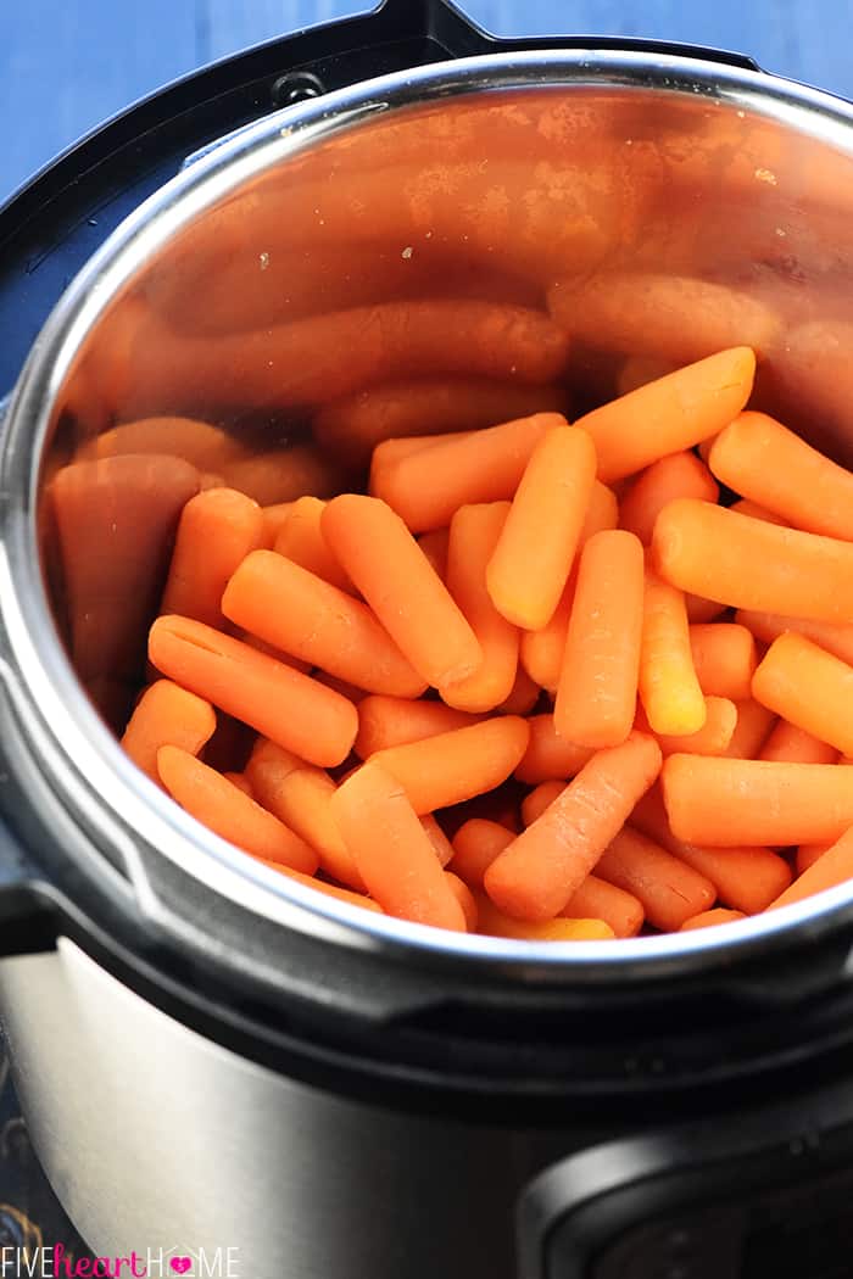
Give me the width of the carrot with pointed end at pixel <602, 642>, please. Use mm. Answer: 16 mm.
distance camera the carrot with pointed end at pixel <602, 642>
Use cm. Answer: 53 cm.
